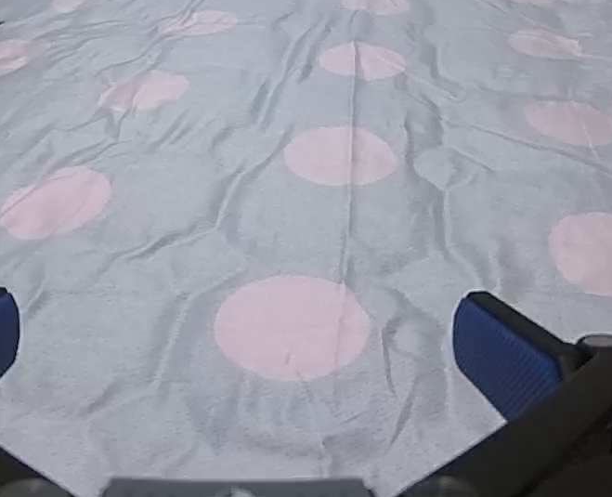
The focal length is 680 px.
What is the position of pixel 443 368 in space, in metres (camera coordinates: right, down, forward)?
(0.064, 0.056, 0.319)

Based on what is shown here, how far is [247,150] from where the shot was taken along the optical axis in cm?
46.9

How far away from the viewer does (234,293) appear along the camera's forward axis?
0.361m

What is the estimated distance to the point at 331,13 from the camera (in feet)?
2.225

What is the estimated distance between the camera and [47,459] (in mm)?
279

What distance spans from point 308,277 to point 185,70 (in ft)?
0.926

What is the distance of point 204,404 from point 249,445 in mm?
30

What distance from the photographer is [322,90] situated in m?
0.537

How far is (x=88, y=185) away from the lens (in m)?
0.437

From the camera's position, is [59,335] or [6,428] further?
[59,335]

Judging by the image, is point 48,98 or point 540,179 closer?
point 540,179

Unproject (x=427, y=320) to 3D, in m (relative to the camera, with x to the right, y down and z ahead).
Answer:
(0.060, 0.036, 0.343)

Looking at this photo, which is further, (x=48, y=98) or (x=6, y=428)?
(x=48, y=98)

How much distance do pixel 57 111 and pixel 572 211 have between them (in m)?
0.384

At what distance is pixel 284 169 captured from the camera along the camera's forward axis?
451 millimetres

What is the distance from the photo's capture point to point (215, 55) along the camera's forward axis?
597 mm

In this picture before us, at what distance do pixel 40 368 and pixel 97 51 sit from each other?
38.8cm
